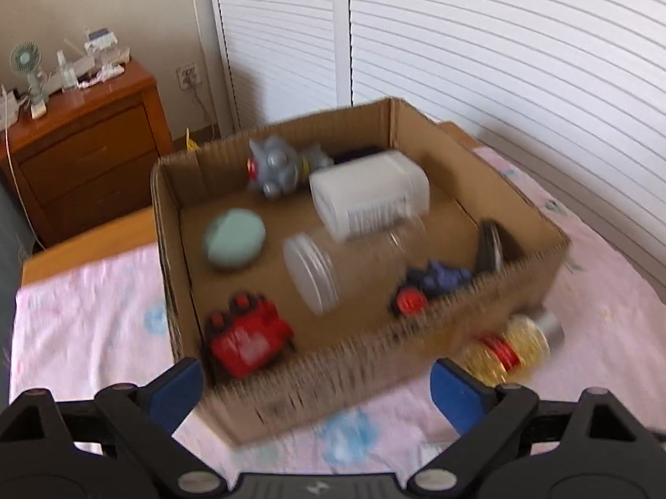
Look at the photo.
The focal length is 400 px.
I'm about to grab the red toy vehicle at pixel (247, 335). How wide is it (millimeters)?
50 millimeters
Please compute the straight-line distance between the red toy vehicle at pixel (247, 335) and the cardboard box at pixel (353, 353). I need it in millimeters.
75 millimeters
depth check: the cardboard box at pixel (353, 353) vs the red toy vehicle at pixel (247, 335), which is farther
the red toy vehicle
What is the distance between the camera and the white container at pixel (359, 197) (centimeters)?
30.1 centimeters
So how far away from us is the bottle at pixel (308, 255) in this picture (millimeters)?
249 millimeters
